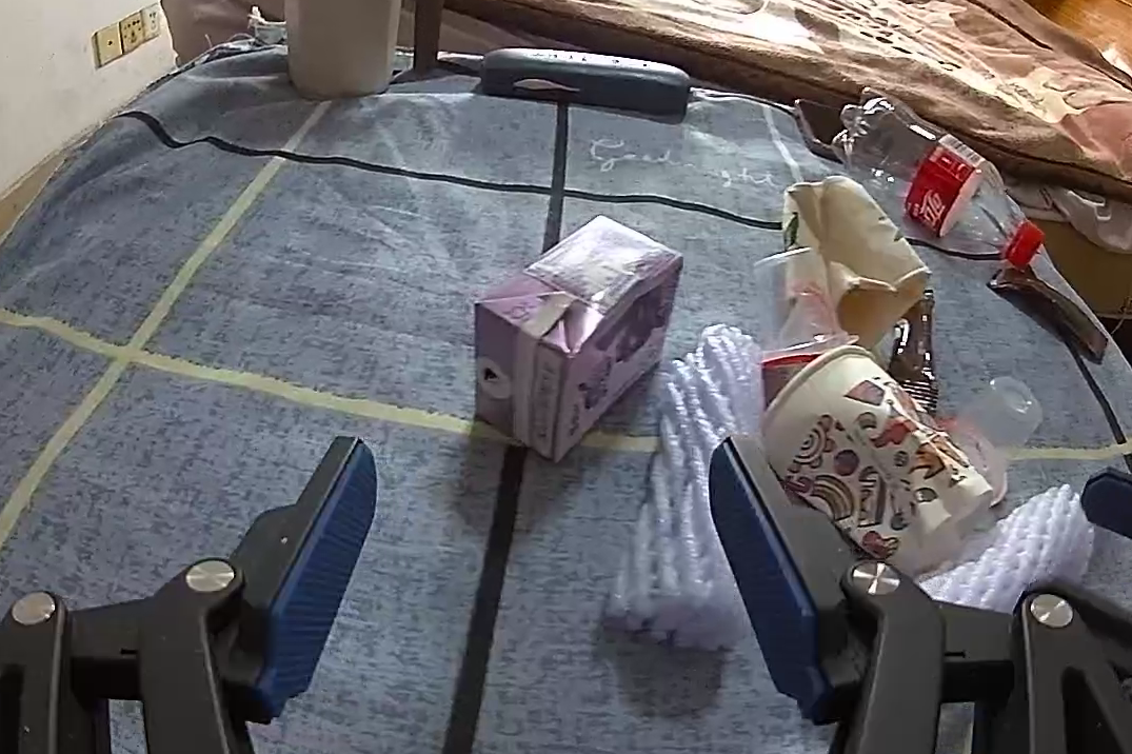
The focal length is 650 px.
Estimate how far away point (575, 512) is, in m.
0.196
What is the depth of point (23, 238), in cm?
25.0
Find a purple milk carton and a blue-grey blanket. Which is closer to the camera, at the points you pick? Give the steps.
Purple milk carton: at (569, 332), depth ≈ 18.7 cm
Blue-grey blanket: at (246, 274), depth ≈ 26.2 cm
Depths: 18.7 < 26.2
Answer: purple milk carton
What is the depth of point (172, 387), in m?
0.208
